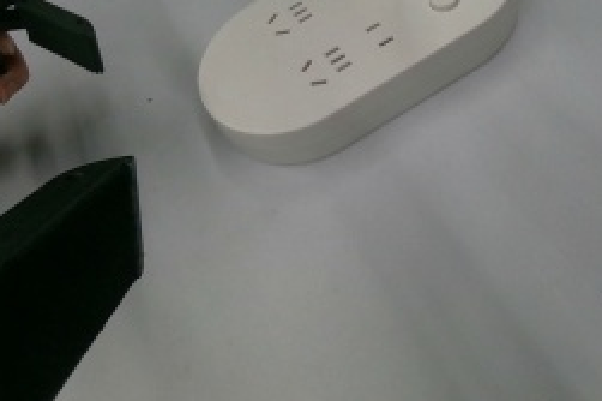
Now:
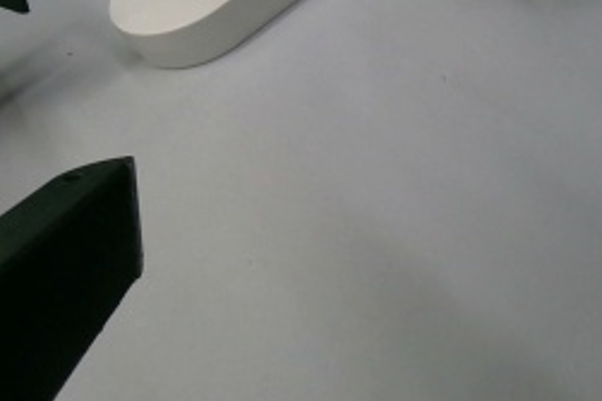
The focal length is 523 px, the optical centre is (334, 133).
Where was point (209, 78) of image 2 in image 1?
[303, 187]
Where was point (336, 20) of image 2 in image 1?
[468, 147]
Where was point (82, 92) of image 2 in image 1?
[158, 160]
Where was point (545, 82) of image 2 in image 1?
out of view
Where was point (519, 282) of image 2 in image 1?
out of view
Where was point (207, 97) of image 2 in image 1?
[297, 215]
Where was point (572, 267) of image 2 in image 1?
out of view
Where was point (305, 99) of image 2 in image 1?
[416, 261]
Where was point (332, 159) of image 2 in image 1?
[440, 369]
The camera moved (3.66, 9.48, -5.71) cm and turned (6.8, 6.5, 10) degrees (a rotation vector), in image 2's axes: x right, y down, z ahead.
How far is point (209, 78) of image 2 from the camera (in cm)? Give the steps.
Same point in image 1: (303, 187)
Lens distortion: small
Corrected for the turn = (303, 187) rotated by (-6.8, -6.5, -10) degrees = (258, 262)
Parallax in y = 262 - 78 = 184 px
Pixels from centre = 262 - 133 = 129 px
Depth = (focal length * move down - pixels from centre * move ahead) / parallax = (523 * 9.48 - 129 * (-5.71)) / 184 = (4958.04 - (-736.59)) / 184 = 5694.63 / 184 = 30.9 cm
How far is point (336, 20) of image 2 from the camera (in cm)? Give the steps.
Same point in image 1: (468, 147)
Lens distortion: small
Corrected for the turn = (468, 147) rotated by (-6.8, -6.5, -10) degrees = (413, 190)
Parallax in y = 190 - 20 = 170 px
Pixels from centre = 190 - 133 = 57 px
Depth = (focal length * move down - pixels from centre * move ahead) / parallax = (523 * 9.48 - 57 * (-5.71)) / 170 = (4958.04 - (-325.47)) / 170 = 5283.51 / 170 = 31.1 cm
